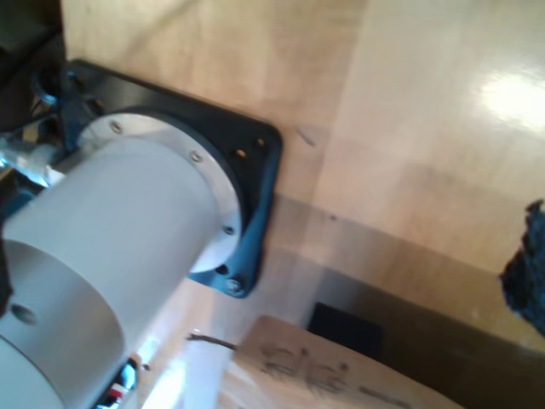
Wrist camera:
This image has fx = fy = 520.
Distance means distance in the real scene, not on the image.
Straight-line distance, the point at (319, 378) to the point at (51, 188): 6.6 inches.
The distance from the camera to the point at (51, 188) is 10.5 inches.
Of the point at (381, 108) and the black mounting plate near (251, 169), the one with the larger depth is the black mounting plate near (251, 169).
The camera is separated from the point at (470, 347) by 13.1 inches.
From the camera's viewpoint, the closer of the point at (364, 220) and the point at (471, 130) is the point at (471, 130).
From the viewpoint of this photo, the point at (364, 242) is 12.5 inches away.
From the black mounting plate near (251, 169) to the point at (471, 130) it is 4.8 inches.
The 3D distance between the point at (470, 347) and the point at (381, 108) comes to 6.7 inches.
